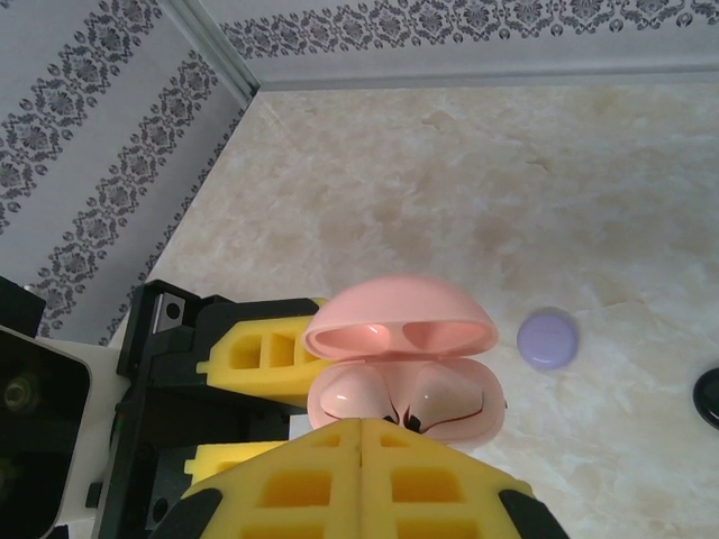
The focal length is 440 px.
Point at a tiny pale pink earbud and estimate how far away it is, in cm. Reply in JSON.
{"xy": [445, 398], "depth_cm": 9.9}
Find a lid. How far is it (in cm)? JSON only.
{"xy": [416, 314], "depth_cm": 10.1}
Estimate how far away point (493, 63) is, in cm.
57.0
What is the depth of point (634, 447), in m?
0.336
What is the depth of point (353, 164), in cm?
59.8
